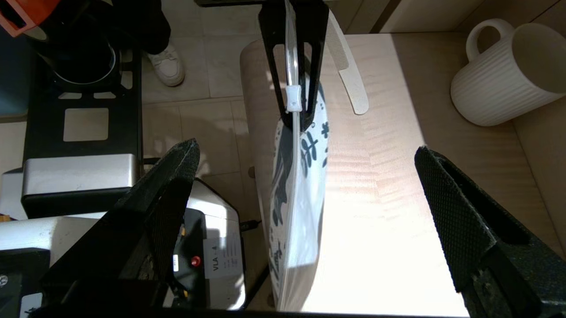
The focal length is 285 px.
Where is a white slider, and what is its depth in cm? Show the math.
Location: (293, 97)
Endpoints: (292, 84), (294, 111)
Span in the image = sqrt((294 - 292)^2 + (111 - 84)^2) = 27 px
Physical span ≈ 1.3 cm
Distance from the camera = focal length * physical span / span in the image = 285 * 1.3 / 27 = 13.7 cm
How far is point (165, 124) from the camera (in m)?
1.11
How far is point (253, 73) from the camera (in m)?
0.37
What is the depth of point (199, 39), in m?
1.25
